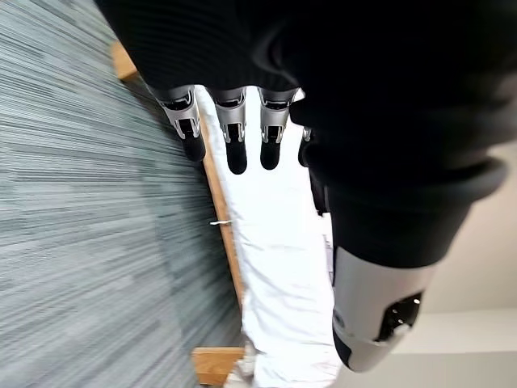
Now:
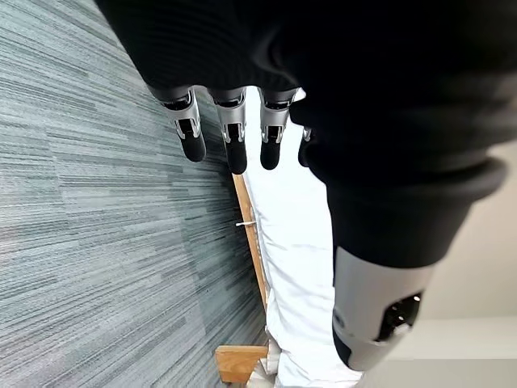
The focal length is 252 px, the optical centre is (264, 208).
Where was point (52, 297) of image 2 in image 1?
[8, 302]
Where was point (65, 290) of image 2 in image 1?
[23, 295]
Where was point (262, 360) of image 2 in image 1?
[239, 361]
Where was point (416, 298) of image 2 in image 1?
on the gripper
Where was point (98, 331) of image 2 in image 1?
[63, 338]
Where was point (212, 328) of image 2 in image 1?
[188, 330]
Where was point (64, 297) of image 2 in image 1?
[22, 303]
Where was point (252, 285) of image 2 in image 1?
[230, 284]
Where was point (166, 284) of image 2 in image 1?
[138, 285]
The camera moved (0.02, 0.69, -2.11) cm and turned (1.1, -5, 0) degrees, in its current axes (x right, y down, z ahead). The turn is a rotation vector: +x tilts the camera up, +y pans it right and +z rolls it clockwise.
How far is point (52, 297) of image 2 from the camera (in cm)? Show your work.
Match in image 1: (8, 302)
Lens distortion: small
Without the rotation = (8, 302) rotated by (-1.1, 5, 0) degrees = (48, 300)
Parallax in x = 48 - 52 = -4 px, too small to triangulate
Depth by eye ≈ 56.7 cm
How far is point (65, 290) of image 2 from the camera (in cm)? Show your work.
Match in image 1: (23, 295)
Lens distortion: small
Without the rotation = (23, 295) rotated by (-1.1, 5, 0) degrees = (61, 294)
Parallax in x = 61 - 65 = -4 px, too small to triangulate
Depth by eye ≈ 59.2 cm
